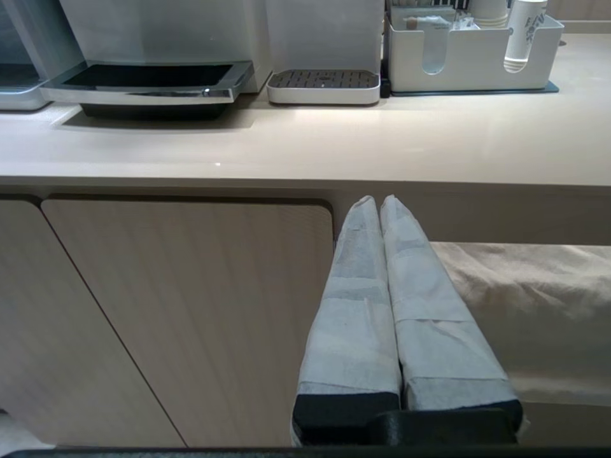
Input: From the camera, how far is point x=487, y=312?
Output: About 78.4 centimeters.
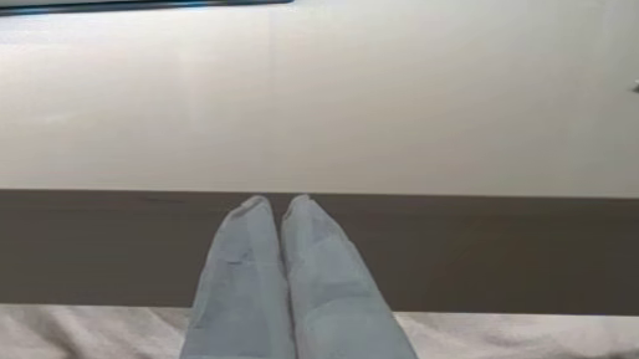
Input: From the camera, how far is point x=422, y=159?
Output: About 52.8 centimeters.
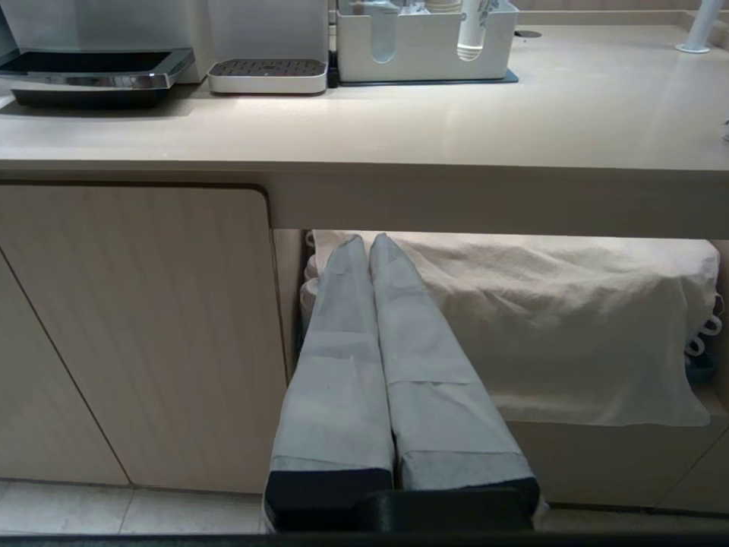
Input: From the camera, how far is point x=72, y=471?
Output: About 110.3 centimeters.
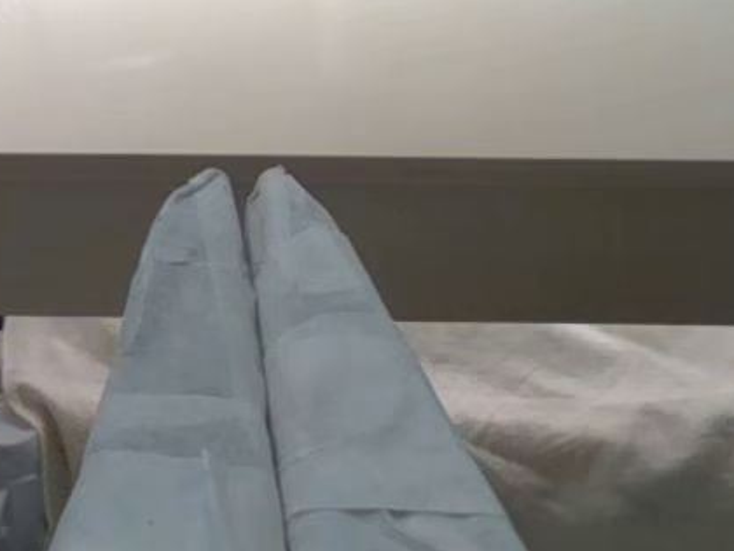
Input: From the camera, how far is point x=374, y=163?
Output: About 50.6 centimeters.
